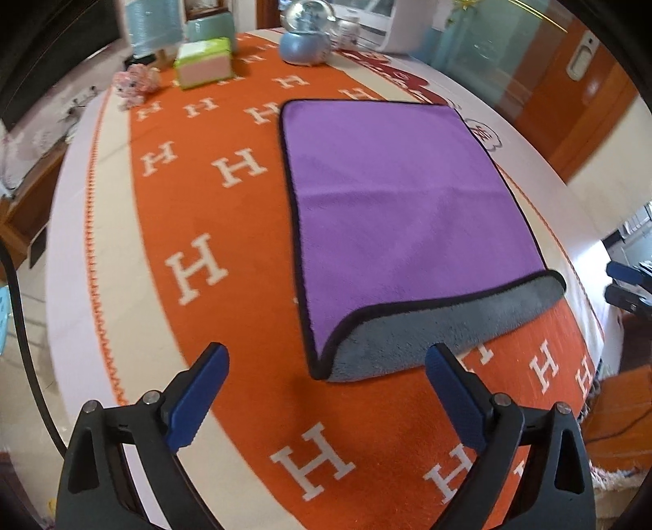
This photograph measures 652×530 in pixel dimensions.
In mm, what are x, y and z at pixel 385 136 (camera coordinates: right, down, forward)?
(74, -168, 263)

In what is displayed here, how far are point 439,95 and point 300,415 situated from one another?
560 mm

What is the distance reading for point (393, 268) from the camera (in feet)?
0.643

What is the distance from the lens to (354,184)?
227mm

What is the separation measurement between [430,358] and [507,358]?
146mm

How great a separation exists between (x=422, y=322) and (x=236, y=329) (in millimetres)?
135

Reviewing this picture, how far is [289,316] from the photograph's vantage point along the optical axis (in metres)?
0.180

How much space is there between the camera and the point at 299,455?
141 mm

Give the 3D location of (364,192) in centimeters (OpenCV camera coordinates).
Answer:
(3.8, -7.8, 22.4)

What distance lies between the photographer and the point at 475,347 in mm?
181

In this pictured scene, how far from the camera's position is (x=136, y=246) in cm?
18.8

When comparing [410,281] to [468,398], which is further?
[410,281]

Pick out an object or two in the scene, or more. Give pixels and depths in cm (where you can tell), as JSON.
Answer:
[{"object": "green tissue box", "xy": [203, 61]}, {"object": "snow globe", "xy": [306, 36]}, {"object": "pink toy", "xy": [135, 83]}, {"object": "purple towel", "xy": [399, 195], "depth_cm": 22.8}]

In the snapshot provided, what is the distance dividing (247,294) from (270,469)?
0.437ft

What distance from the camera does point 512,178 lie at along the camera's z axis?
0.934 feet

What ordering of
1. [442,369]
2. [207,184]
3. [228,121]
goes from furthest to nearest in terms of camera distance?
[228,121]
[207,184]
[442,369]

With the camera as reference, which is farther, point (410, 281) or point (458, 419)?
point (410, 281)

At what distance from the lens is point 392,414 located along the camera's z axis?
0.518 ft
